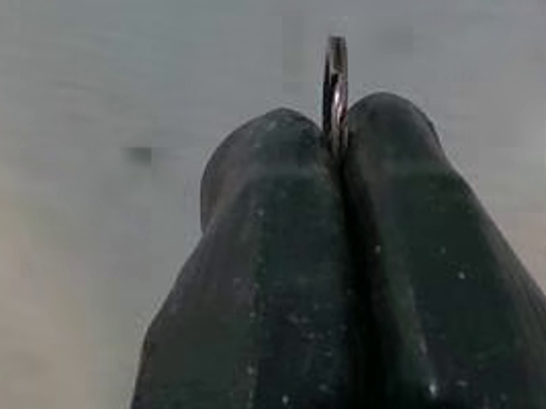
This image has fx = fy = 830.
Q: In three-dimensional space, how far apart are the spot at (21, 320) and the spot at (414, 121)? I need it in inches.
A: 10.7 in
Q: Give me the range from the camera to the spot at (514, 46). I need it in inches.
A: 6.3 in
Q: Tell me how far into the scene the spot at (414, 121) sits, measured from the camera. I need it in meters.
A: 0.092 m
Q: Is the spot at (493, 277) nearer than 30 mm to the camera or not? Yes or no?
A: No
